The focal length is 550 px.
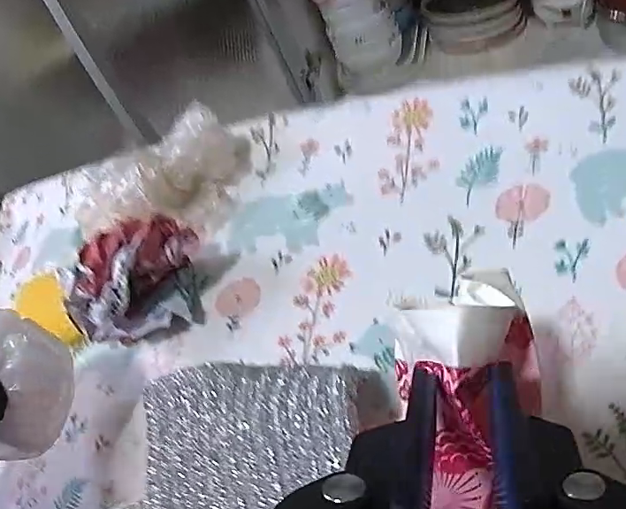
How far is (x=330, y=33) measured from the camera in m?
0.966

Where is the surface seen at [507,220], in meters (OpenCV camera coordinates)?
(0.079, -0.014, 0.211)

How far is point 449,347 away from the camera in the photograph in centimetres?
11.3

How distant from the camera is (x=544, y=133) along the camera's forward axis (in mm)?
226

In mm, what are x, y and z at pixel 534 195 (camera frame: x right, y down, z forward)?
(92, -25, 213)

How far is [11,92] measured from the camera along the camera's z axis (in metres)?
0.801

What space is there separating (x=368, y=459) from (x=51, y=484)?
0.219m

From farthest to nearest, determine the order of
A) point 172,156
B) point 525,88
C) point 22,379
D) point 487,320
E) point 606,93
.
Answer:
1. point 172,156
2. point 525,88
3. point 606,93
4. point 22,379
5. point 487,320

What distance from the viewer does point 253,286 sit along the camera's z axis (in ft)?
0.826

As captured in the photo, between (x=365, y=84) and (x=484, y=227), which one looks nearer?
(x=484, y=227)

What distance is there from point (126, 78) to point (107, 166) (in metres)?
0.239

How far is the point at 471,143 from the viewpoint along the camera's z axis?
9.55 inches

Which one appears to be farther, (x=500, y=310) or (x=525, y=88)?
(x=525, y=88)

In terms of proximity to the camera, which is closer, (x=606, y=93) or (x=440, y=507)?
(x=440, y=507)

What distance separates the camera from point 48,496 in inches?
9.10

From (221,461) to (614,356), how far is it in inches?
5.32

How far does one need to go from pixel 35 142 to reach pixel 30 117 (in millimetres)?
44

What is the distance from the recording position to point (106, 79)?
0.528 metres

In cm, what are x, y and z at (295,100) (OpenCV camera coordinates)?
(-3.8, -26.8, 93.9)

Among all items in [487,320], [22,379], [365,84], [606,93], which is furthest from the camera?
[365,84]

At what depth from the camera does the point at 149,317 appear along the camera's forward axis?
246 millimetres

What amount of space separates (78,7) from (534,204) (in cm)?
49.3

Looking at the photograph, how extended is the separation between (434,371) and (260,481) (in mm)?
75
